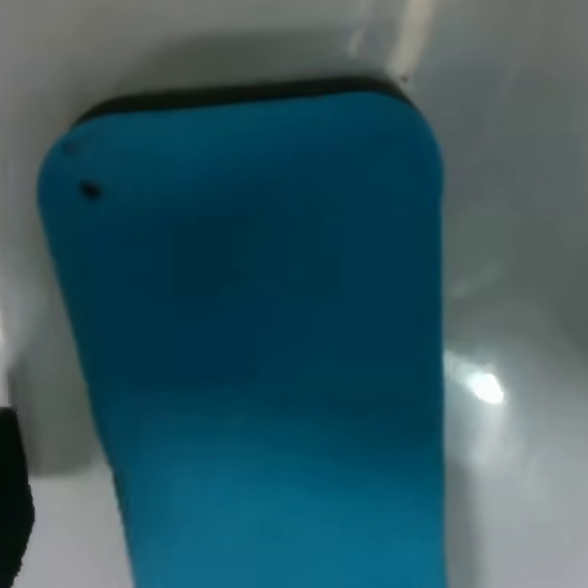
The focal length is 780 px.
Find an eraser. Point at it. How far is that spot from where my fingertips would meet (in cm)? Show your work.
Where the fingertips would meet: pixel (366, 482), depth ≈ 12.0 cm
Eraser: pixel (248, 343), depth ≈ 10.9 cm
Ahead = object depth - fingertip depth = 10.9 - 12.0 = -1.1 cm
Right of the fingertips ≈ -1.7 cm
Down from the fingertips ≈ -2.2 cm
Straight-line distance = √(ahead² + right² + down²) = √((-1.1)² + (-1.7)² + (-2.2)²) = 3.0 cm
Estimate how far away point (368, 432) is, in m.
0.117
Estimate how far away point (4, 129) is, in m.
0.109
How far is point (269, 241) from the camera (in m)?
0.104
